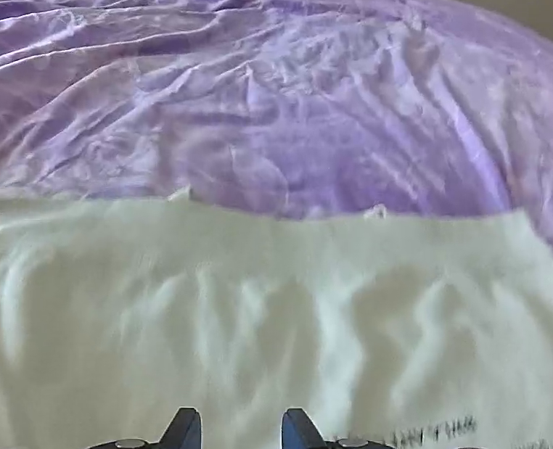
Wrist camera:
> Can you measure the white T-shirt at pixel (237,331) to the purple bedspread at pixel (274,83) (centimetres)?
Best guess: 37.3 cm.
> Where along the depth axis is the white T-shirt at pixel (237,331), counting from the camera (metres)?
0.301 m, roughly.
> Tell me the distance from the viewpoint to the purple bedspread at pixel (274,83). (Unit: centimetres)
I'd estimate 60.2 cm.
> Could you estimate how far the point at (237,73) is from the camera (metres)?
Roughly 0.606 m from the viewpoint.
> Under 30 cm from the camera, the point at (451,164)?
no
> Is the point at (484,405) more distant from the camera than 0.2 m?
yes
